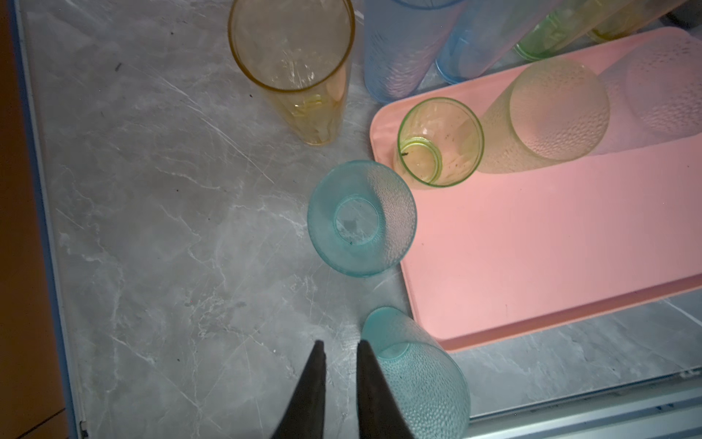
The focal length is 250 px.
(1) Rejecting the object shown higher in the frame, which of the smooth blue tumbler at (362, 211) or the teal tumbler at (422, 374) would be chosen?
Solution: The teal tumbler
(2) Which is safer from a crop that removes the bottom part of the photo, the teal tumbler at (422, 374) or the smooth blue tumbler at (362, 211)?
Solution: The smooth blue tumbler
